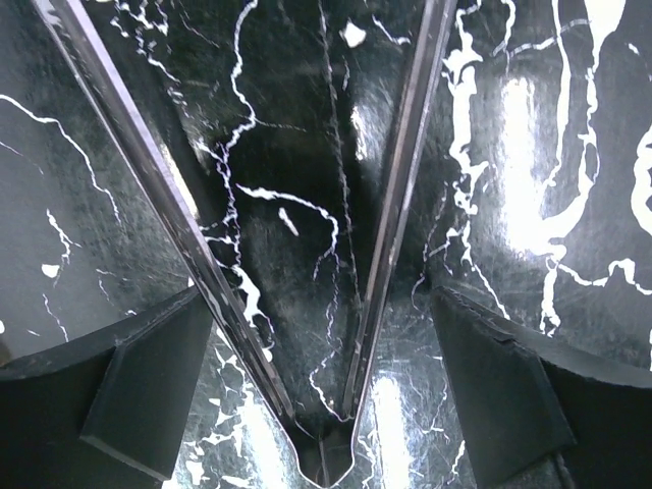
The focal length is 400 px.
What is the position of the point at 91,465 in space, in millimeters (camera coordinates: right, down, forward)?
(-45, 42, 75)

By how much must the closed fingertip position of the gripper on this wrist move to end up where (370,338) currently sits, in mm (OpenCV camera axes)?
(19, 18, 14)

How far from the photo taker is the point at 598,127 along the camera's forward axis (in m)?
0.138

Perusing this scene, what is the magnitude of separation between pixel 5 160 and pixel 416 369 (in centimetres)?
17.2

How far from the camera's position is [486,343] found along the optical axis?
10.2cm

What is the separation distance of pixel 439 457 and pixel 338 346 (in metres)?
0.080

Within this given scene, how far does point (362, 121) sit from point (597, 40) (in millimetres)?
81

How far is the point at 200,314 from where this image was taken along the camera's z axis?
136mm

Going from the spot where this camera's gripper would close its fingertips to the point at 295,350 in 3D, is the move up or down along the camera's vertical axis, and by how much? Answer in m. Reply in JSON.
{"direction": "down", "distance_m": 0.023}

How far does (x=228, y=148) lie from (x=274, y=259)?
0.043 meters

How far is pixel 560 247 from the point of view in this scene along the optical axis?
0.153 metres

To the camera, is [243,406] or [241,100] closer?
[241,100]

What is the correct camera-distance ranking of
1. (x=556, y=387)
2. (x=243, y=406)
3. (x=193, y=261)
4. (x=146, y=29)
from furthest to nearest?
(x=243, y=406) → (x=193, y=261) → (x=146, y=29) → (x=556, y=387)

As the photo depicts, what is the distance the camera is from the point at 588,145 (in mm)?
140

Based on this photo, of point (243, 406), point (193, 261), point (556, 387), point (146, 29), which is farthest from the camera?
point (243, 406)

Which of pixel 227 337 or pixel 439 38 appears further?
pixel 227 337

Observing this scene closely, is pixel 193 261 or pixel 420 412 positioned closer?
pixel 193 261

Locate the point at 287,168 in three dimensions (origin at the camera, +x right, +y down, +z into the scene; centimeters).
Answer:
(-1.4, -2.8, 13.8)

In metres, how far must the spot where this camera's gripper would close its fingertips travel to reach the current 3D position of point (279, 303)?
0.018

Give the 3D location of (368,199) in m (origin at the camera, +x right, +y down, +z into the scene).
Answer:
(0.015, -0.018, 0.143)

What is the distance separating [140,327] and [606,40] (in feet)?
0.548

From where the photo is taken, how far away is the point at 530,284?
0.158 metres

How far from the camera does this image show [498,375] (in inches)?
3.74

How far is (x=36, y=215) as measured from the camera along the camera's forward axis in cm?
14.0

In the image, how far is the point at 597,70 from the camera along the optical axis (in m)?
0.132

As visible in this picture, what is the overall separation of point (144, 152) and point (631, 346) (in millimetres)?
211

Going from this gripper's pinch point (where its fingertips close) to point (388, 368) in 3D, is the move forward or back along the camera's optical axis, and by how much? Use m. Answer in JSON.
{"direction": "forward", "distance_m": 0.019}
